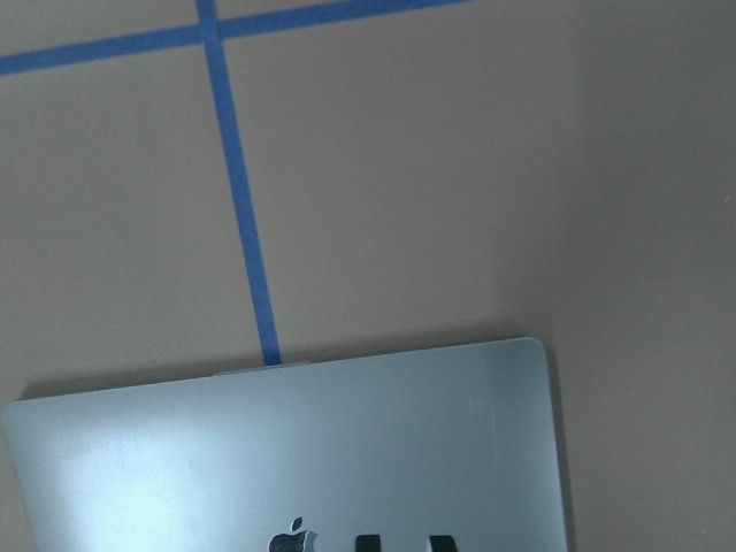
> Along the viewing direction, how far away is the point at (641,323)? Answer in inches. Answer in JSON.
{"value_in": 11.4}
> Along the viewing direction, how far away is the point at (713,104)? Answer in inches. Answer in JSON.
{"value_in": 10.6}
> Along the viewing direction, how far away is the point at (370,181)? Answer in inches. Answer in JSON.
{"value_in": 11.2}
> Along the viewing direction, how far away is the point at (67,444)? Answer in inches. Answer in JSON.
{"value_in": 12.1}
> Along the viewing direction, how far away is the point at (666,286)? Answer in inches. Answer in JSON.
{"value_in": 11.3}
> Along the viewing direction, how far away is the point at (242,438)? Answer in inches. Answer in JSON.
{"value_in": 11.9}
